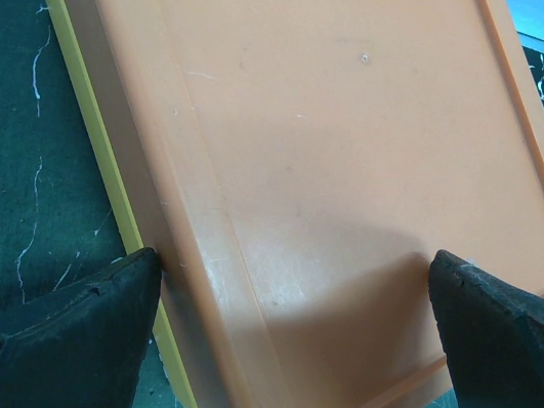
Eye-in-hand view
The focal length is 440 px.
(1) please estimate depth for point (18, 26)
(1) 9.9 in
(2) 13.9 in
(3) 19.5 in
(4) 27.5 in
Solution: 1
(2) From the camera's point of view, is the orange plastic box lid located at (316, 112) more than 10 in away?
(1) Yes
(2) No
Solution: 2
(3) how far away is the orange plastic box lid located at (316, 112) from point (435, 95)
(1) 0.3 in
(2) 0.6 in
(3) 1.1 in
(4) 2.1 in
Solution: 4
